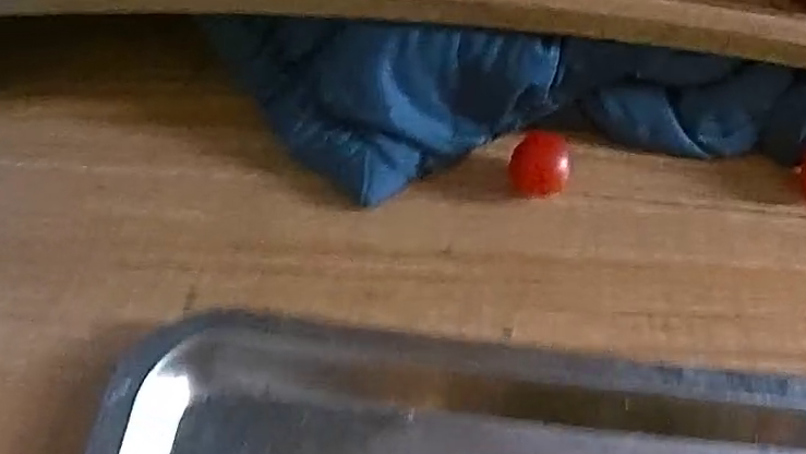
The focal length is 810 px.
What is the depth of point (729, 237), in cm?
29.8
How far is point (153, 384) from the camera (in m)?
0.242
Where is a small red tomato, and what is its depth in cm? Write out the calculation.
Position in the image: (541, 155)
Edge pixels: (539, 130), (539, 196)
Span in the image = 196 − 130 = 66 px
True span ≈ 2.5 cm
Depth = focal length × true span ÷ span in the image = 810 × 2.5 ÷ 66 = 30.7 cm
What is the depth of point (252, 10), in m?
0.283
